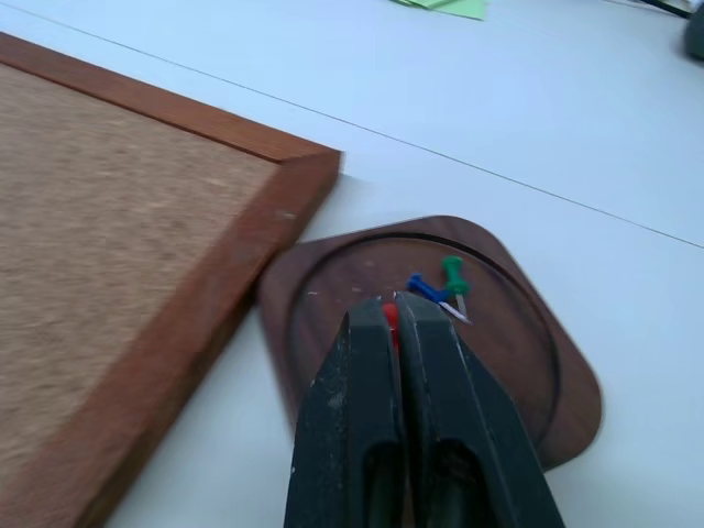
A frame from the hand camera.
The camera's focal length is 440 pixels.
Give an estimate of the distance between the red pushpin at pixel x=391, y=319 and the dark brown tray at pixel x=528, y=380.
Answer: 6.5 cm
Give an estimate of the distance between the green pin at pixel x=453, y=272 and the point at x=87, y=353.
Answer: 11.2 cm
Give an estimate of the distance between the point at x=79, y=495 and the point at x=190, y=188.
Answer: 10.4 cm
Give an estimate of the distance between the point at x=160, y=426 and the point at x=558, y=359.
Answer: 11.6 cm
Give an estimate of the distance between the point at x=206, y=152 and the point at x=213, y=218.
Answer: 3.7 cm
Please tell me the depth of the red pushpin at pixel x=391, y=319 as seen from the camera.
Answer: 8.9 cm
